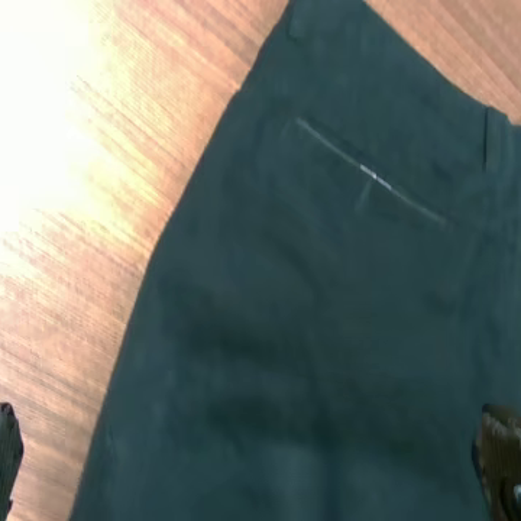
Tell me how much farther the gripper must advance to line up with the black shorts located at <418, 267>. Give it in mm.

Approx. 203 millimeters.

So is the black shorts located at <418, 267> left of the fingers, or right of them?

Right.

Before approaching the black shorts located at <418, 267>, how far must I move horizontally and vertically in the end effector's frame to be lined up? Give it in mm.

Right by 110 millimeters; down by 66 millimeters.

